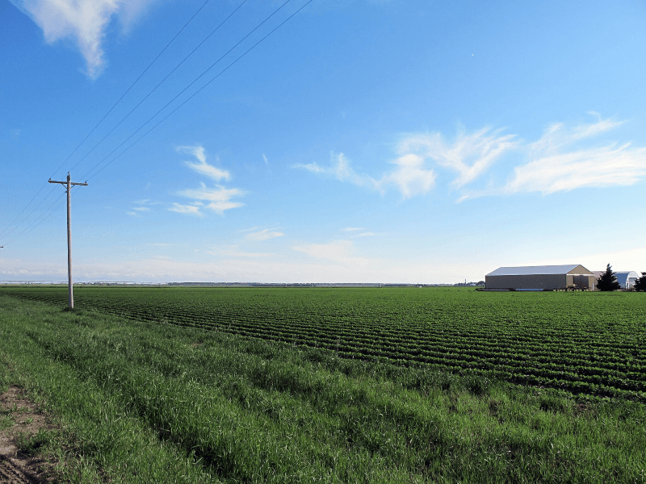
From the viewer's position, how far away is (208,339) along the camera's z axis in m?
15.6

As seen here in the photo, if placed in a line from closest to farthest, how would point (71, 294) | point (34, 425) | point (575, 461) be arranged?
point (575, 461), point (34, 425), point (71, 294)

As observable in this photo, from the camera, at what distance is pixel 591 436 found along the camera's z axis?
219 inches

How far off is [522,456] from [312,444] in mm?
2961

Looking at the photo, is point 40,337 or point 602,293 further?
point 602,293

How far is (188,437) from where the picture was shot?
5320 millimetres

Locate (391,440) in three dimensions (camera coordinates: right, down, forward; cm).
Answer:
(104, 303, 536)

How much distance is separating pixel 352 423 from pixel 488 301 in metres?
48.0

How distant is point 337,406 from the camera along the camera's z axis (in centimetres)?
677

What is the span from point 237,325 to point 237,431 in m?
18.5

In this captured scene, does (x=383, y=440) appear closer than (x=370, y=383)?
Yes

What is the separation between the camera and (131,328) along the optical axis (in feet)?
61.3

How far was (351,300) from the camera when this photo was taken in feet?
173

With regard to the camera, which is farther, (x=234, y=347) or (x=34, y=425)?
(x=234, y=347)

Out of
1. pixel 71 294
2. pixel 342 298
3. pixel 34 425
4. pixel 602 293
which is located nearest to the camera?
pixel 34 425

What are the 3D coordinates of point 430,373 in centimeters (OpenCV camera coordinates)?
(302, 370, 981)

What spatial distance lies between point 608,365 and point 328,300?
137 feet

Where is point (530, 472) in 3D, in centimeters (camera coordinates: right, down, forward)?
(271, 300, 456)

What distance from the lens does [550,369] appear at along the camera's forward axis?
11234 mm

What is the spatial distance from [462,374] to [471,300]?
1732 inches

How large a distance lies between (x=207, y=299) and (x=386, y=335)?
43.1 metres

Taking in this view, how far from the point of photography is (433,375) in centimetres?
952

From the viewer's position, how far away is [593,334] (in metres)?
17.8
